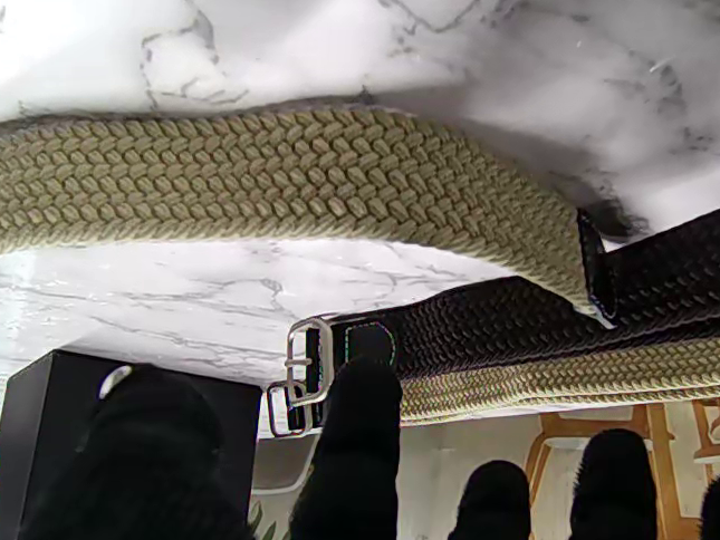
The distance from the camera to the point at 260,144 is 15cm.
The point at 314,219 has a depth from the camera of 15cm.
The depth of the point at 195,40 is 14cm.
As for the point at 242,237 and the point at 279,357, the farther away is the point at 279,357.
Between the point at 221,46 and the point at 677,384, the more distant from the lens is the point at 677,384.
